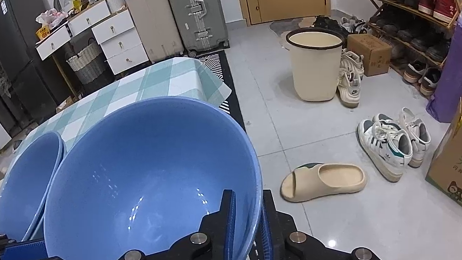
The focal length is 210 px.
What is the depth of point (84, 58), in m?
1.29
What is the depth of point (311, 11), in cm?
189.2
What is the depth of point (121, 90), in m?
0.41
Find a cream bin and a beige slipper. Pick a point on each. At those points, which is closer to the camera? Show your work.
Cream bin: pixel (314, 64), depth ≈ 80.0 cm
Beige slipper: pixel (323, 182), depth ≈ 60.7 cm
Comparison: 60.7 < 80.0
Closer: beige slipper
